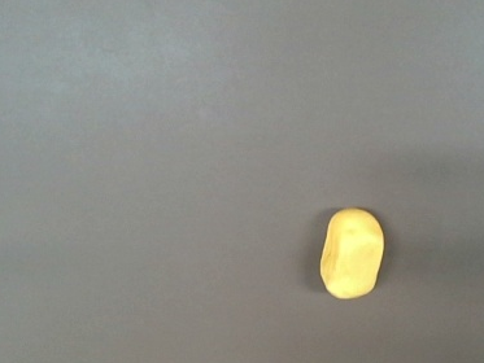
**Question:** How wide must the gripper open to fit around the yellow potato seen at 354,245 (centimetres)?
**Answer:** Around 5.8 centimetres.

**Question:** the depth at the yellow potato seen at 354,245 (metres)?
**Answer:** Around 0.483 metres.

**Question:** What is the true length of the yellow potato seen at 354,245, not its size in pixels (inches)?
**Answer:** Around 3.5 inches.

